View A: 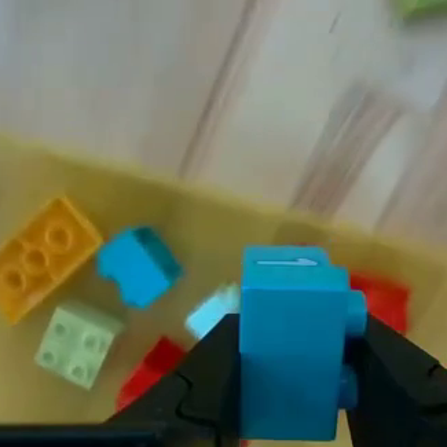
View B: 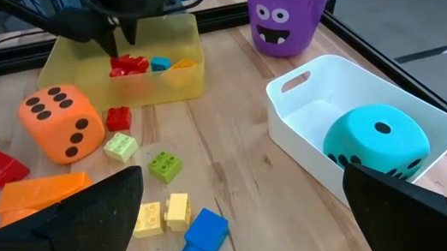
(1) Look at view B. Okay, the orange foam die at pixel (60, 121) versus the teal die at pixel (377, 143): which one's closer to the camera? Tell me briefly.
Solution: The teal die, I think.
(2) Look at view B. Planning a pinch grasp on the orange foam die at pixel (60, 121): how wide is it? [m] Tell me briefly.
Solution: 0.079 m or so.
